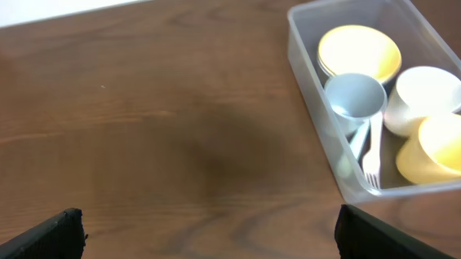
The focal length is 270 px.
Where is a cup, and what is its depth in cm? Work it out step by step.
Position in the image: (426, 95)
Edge pixels: (406, 70), (429, 115)
Apparent size = √((429 − 406)² + (115 − 70)²) = 51 px
True size ≈ 6.8 cm
Depth = focal length × true size ÷ apparent size = 270 × 6.8 ÷ 51 = 36.0 cm
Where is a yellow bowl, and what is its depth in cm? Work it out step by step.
Position in the image: (357, 50)
Edge pixels: (319, 44), (400, 59)
Apparent size = √((400 − 319)² + (59 − 44)²) = 82 px
True size ≈ 11.8 cm
Depth = focal length × true size ÷ apparent size = 270 × 11.8 ÷ 82 = 38.9 cm
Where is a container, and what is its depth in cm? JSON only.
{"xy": [378, 8], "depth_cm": 43.2}
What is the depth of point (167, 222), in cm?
38.9
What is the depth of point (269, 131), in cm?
44.0
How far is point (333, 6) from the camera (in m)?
0.421
